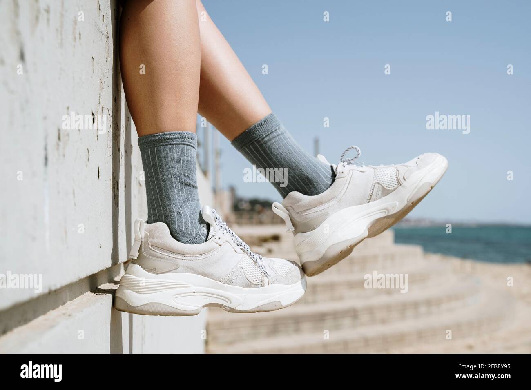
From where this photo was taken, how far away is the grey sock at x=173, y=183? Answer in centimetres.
Close to 73.9 cm.
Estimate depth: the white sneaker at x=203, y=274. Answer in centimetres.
Estimated at 76.1 cm.
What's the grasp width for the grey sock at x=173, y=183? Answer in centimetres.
I'd say 7.2 cm.
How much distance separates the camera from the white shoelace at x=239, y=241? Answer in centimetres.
83.4 cm.
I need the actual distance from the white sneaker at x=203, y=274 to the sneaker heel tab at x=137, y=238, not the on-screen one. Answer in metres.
0.107 m
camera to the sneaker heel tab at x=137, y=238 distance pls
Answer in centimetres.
I'd estimate 74.6 cm.
